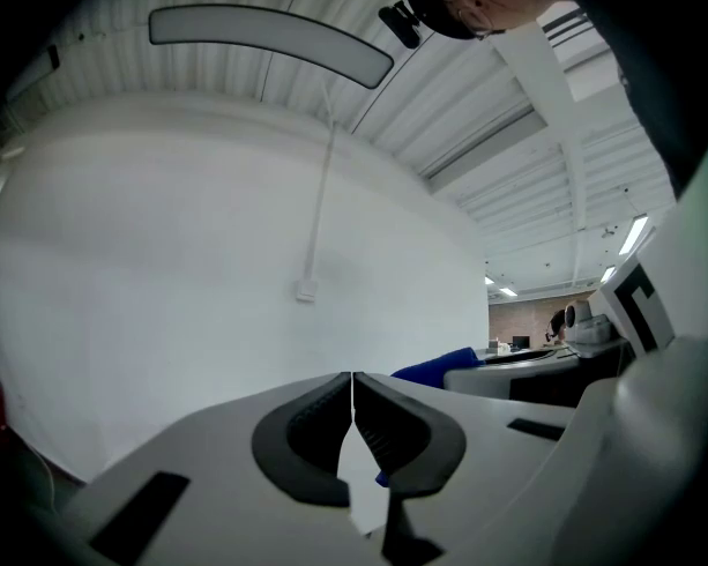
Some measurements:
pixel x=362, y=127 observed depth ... 1002 mm
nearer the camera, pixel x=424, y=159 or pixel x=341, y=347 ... Pixel x=341, y=347
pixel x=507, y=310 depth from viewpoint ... 4012 mm
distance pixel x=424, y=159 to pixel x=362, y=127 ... 564 mm
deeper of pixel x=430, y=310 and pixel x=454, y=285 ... Pixel x=454, y=285
